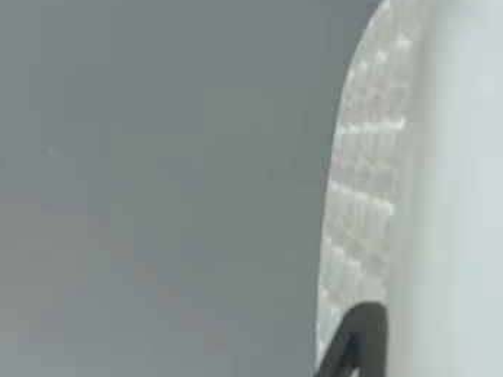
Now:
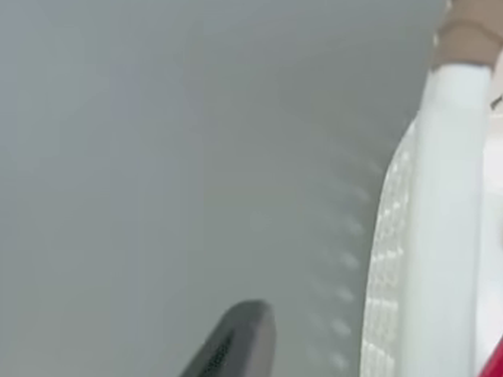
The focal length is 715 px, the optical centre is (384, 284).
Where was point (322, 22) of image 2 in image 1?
out of view
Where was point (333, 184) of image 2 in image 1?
[276, 73]
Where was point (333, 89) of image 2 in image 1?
out of view
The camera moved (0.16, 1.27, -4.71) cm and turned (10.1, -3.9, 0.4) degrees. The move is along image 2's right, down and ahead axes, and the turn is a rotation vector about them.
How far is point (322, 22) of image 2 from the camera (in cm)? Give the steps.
Match in image 1: out of view, so can't triangulate
Depth by eye: about 23.7 cm
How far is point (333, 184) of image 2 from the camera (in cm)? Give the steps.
Match in image 1: (276, 73)
Lens distortion: small
With the camera's turn undone = (276, 73) rotated by (-10.1, 3.9, -0.4) degrees = (327, 206)
Disparity in y = 206 - 184 = 22 px
Pixels from centre = 206 - 284 = -78 px
Depth = (focal length * move down - pixels from centre * move ahead) / disparity = (715 * 1.27 - (-78) * (-4.71)) / 22 = (908.05 - 367.38) / 22 = 540.67 / 22 = 24.6 cm
